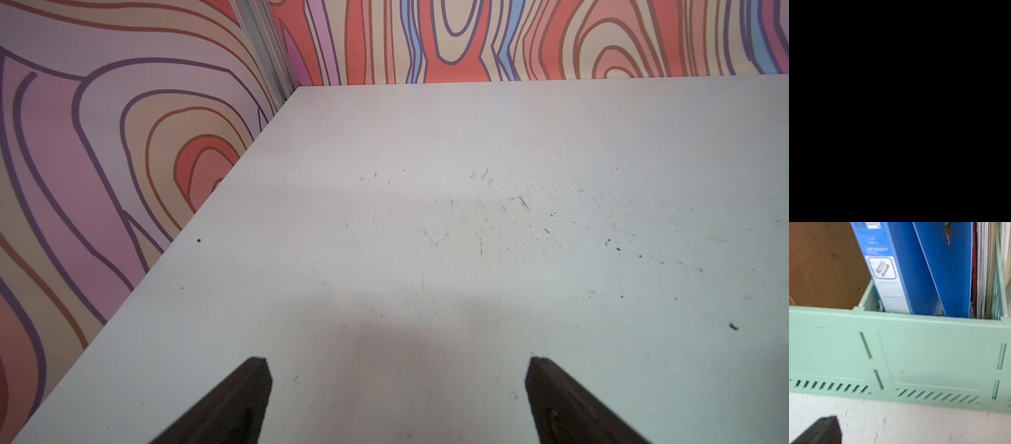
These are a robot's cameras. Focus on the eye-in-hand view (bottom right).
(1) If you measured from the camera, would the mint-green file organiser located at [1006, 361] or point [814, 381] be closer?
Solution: The mint-green file organiser located at [1006, 361].
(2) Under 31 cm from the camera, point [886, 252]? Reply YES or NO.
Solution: YES.
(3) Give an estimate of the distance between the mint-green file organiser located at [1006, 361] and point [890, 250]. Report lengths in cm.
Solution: Approximately 9 cm.
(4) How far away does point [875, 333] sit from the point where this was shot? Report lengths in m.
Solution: Approximately 0.15 m.
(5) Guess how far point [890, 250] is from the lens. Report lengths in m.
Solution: Approximately 0.13 m.
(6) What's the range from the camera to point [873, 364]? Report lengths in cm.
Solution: Approximately 18 cm.
